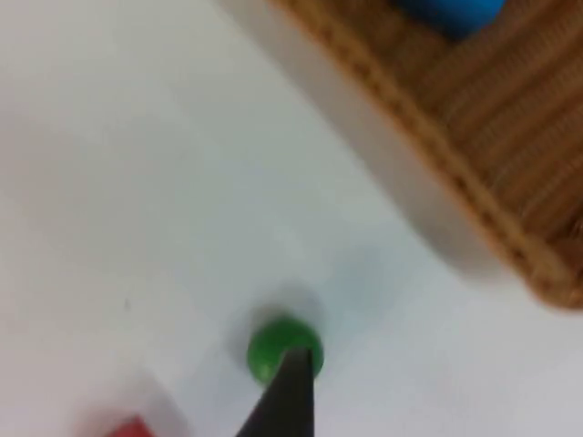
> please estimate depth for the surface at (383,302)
I'd estimate 33.8cm.
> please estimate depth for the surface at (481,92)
I'd estimate 32.8cm.
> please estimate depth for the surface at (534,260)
I'd estimate 28.4cm.
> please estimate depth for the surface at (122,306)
I'd estimate 32.9cm.
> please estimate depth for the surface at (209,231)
I'd estimate 33.2cm.
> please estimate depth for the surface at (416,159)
I'd estimate 33.9cm.
